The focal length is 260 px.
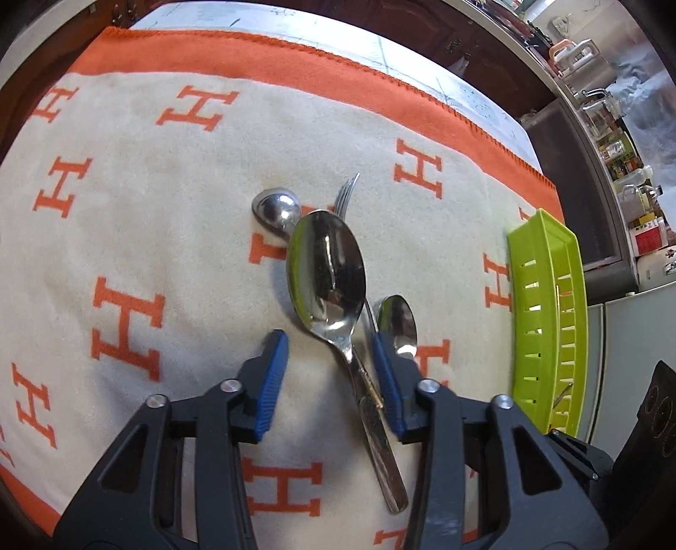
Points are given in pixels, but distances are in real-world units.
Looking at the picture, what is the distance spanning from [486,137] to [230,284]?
1.003ft

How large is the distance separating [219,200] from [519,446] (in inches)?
6.51

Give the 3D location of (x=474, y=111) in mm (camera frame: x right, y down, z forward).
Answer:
(192, -208, 265)

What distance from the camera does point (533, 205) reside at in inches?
9.64

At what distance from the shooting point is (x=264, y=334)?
11.9 centimetres

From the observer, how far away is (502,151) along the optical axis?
0.249 metres

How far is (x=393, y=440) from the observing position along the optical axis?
0.124 metres

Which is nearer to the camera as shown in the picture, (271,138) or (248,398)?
(248,398)

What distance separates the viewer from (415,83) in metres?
0.230

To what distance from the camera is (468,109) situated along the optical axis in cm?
25.8

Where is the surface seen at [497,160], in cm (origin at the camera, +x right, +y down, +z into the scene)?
(19.0, -12.0, 23.5)

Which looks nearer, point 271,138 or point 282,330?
point 282,330

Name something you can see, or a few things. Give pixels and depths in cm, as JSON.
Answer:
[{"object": "large spoon", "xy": [328, 271], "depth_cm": 10.8}, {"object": "orange-lettered cloth", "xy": [169, 237], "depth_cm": 11.3}]

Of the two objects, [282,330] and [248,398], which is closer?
[248,398]

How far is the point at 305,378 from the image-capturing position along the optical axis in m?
0.120

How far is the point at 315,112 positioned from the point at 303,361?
0.160 metres

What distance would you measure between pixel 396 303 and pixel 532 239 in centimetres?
15.0

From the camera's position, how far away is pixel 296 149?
149mm
